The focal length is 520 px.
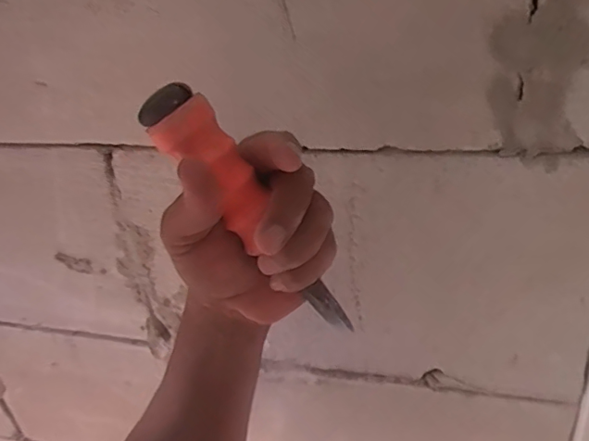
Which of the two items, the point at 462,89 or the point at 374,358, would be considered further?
the point at 374,358

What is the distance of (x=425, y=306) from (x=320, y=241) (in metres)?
0.136

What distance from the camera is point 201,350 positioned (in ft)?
1.118

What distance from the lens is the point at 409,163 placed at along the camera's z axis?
0.334 m

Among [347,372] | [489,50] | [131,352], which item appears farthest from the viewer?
[131,352]

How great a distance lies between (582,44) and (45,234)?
0.420 m

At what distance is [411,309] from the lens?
0.381m

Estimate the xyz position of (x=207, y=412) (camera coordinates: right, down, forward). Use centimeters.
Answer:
(-5.9, 13.0, 35.4)

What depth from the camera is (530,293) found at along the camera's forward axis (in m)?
0.354

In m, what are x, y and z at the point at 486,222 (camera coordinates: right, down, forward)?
(0.124, 0.001, 0.336)

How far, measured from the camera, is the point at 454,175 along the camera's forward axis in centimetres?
32.8

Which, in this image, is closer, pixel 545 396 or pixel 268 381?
pixel 545 396

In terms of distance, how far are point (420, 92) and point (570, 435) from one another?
0.994 feet

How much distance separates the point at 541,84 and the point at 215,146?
0.182 m

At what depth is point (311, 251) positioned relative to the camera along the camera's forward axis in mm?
278

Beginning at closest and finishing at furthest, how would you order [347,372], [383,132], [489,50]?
[489,50] → [383,132] → [347,372]

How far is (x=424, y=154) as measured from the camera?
32.7 cm

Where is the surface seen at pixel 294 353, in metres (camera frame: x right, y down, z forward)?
(0.000, 0.114, 0.448)

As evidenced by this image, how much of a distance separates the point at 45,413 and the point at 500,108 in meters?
0.571

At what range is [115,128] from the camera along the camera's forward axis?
1.245 feet

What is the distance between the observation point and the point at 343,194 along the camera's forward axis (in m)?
0.353

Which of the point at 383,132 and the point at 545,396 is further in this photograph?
the point at 545,396

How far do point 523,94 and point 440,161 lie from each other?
0.199 feet
